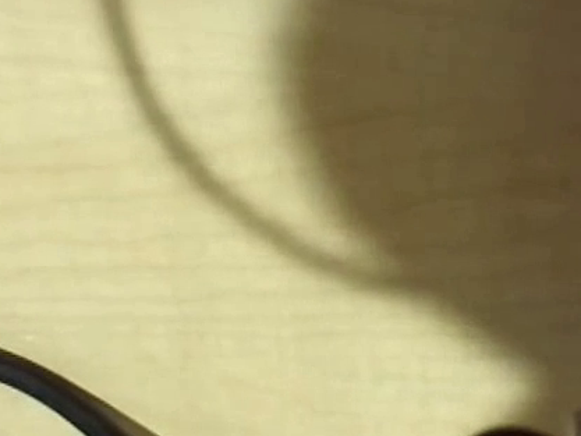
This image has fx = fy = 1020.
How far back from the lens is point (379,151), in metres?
0.234 metres.
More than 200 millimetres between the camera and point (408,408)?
Yes
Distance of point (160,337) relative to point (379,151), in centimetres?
The distance is about 8.9 centimetres.
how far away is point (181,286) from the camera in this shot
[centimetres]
Close to 27.6 centimetres.
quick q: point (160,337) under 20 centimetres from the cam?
No
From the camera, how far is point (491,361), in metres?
It's roughly 0.247 metres from the lens.
